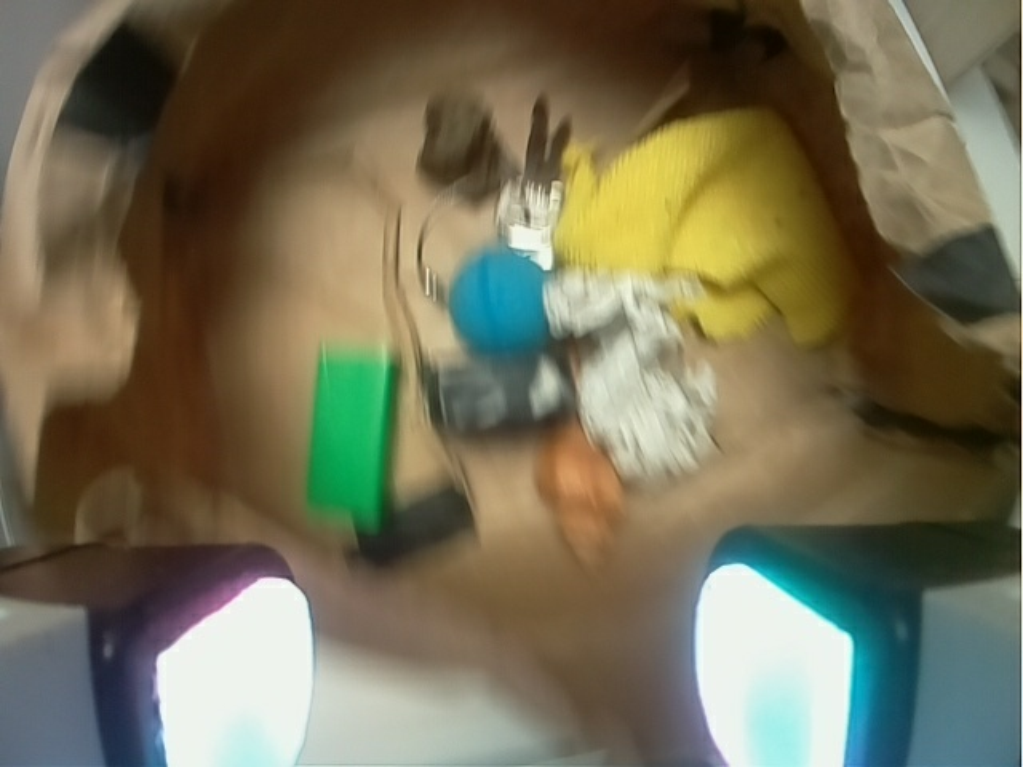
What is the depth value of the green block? Roughly 20.7 cm from the viewpoint.
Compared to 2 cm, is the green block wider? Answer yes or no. Yes
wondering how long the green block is Estimated 6.6 cm.
